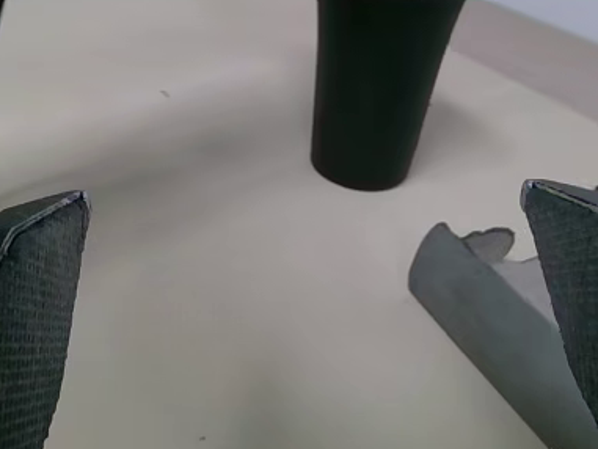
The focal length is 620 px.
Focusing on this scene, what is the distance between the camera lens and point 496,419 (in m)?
0.236

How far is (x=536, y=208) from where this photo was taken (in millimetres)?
105

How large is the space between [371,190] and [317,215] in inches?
1.76

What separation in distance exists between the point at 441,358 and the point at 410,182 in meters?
0.141

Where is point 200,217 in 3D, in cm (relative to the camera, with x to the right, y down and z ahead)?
(-5.1, -0.4, 31.6)

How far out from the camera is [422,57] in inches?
12.50

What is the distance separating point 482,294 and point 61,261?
0.203 meters

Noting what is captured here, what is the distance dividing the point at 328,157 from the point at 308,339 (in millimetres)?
131

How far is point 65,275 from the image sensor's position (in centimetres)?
9.0

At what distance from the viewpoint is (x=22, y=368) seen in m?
0.072

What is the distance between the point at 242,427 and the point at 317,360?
4.4 centimetres

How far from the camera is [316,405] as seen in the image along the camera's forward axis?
22.9cm

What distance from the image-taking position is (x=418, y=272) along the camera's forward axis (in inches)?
11.18

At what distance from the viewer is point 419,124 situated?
0.356 m

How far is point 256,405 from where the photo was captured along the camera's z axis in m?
0.225

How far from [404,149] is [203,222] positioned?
12.4 cm

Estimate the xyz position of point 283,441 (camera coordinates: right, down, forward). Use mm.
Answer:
(-6, 73, 214)

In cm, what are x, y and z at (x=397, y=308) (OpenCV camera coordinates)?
(4.2, 3.6, 27.8)
